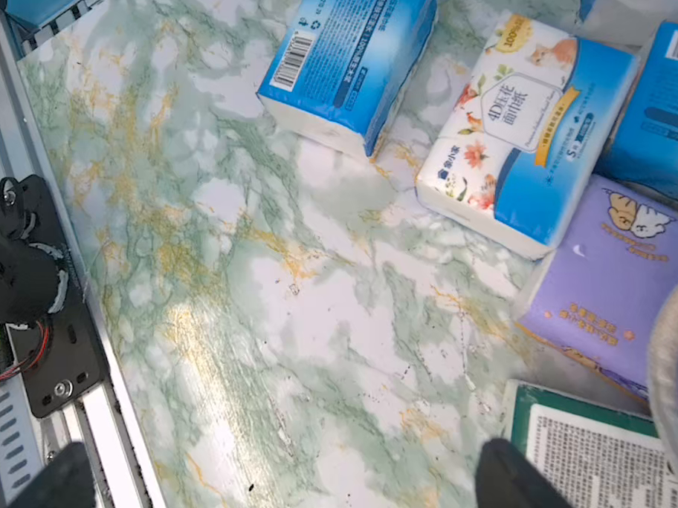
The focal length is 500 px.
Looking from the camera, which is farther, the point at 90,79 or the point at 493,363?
the point at 90,79

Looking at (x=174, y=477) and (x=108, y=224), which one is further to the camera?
(x=108, y=224)

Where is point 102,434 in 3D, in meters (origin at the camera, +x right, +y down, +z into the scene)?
(-0.189, 0.133, 0.395)

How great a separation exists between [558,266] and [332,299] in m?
0.155

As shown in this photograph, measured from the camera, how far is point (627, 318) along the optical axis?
1.036ft

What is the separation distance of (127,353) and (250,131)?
0.203 meters

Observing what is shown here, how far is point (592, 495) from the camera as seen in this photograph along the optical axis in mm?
307

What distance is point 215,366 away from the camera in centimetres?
39.5

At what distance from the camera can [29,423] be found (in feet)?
1.318

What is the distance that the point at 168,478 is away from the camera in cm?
38.5

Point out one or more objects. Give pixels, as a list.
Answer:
- lilac pack (650, 304)

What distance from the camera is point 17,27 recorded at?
0.490m

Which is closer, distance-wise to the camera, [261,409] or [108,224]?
[261,409]

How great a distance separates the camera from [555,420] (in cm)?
31.5

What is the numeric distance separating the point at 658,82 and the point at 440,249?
0.166 metres

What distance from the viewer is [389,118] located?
1.321 ft

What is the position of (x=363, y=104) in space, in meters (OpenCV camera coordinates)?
(0.017, -0.101, 0.352)

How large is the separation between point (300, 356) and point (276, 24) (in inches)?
10.85
